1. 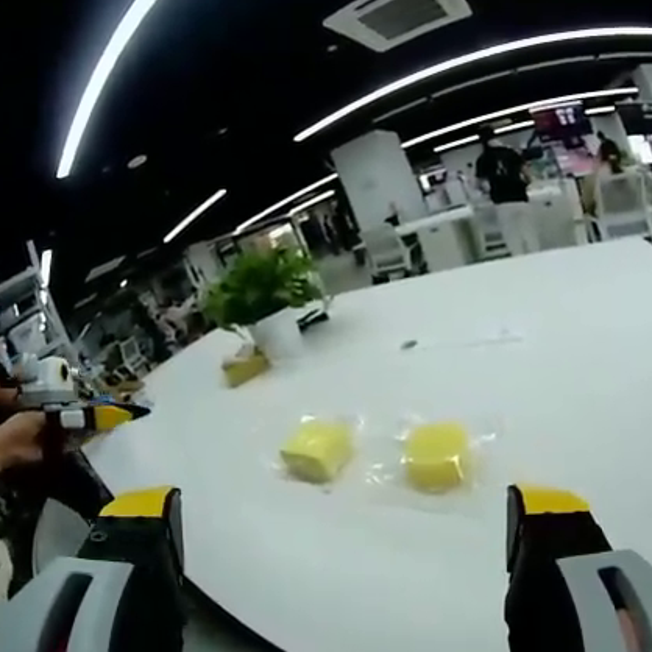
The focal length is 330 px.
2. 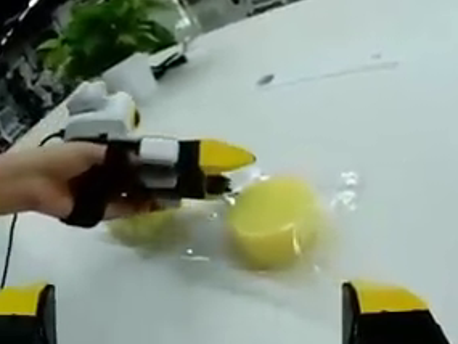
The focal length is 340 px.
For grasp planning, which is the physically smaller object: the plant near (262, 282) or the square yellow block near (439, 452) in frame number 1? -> The square yellow block
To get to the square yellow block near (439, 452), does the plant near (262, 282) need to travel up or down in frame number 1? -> Down
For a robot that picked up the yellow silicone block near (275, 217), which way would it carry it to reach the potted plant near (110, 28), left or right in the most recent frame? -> Left
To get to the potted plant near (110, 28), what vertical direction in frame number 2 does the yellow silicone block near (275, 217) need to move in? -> Up
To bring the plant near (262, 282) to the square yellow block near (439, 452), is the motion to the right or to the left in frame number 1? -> Right
